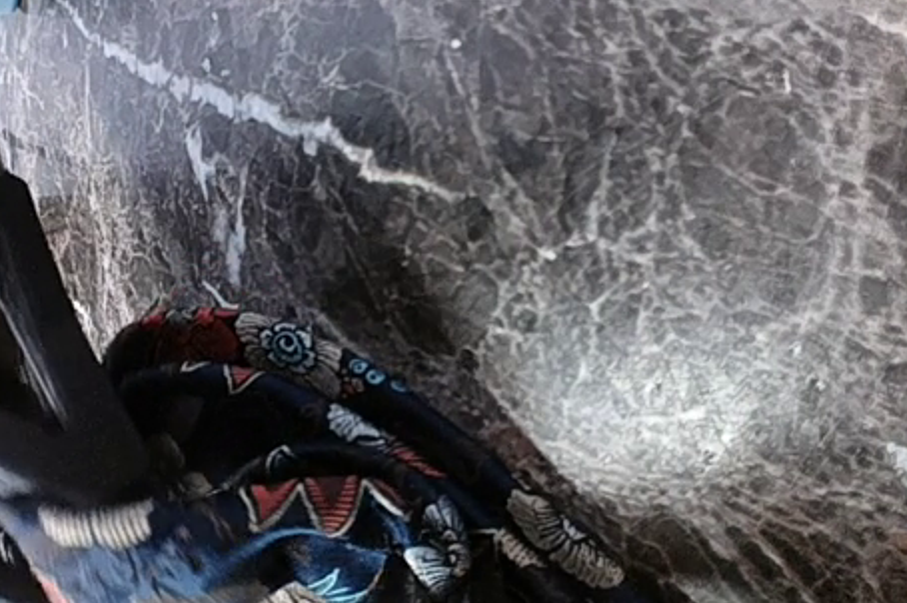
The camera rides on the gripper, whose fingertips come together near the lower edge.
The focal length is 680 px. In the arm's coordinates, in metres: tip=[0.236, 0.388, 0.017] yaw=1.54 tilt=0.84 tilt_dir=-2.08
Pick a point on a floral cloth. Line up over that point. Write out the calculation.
Floral cloth: pixel (304, 466)
Going straight down, the gripper lands at: (478, 556)
Error right in the picture ≈ -0.015 m
Error up in the picture ≈ 0.019 m
Picture right, in the arm's axes = (cos(yaw), sin(yaw)) = (cos(1.54), sin(1.54)) = (0.031, 1.000)
Picture up, in the arm's axes = (-sin(yaw), cos(yaw)) = (-1.000, 0.031)
Move = error right * picture right + error up * picture up = -0.015 * (0.031, 1.000) + 0.019 * (-1.000, 0.031) = (-0.019, -0.014) m
Goal = tip + move = (0.236, 0.388) + (-0.019, -0.014) = (0.217, 0.374) m
Length of the move = sqrt((-0.019)^2 + (-0.014)^2) = 0.024 m
Lined up before the move (within 0.02 m)? 0.024 >= 0.02, so no
